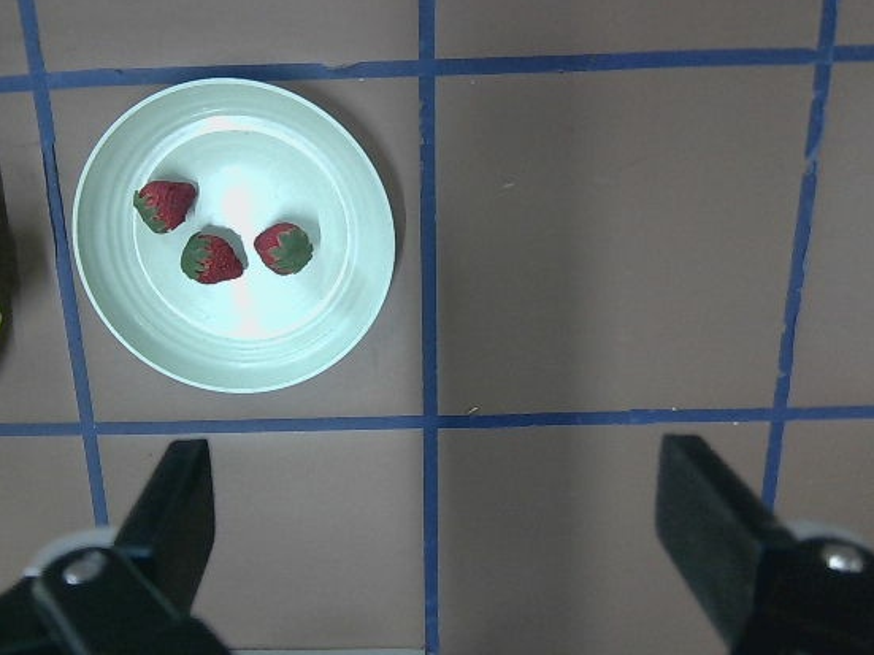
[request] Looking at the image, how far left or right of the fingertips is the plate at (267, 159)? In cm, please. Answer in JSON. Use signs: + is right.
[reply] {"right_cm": -9}
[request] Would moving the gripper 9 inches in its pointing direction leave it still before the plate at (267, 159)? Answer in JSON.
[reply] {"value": true}
